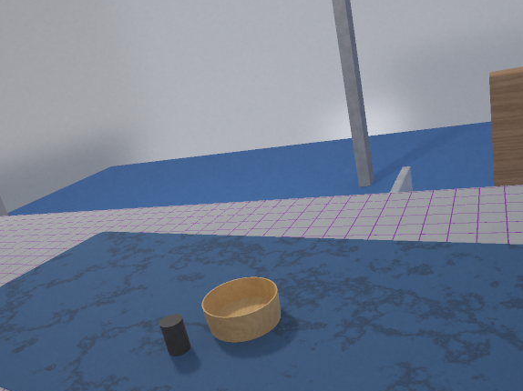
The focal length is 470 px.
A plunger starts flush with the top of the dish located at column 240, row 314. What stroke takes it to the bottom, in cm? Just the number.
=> 1.9
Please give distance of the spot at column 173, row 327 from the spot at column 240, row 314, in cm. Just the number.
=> 6.3
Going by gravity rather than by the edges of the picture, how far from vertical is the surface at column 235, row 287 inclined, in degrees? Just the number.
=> 3
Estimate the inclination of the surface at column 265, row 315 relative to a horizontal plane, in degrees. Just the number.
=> 87
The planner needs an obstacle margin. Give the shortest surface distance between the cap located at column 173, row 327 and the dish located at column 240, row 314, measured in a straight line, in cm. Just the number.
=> 1.8
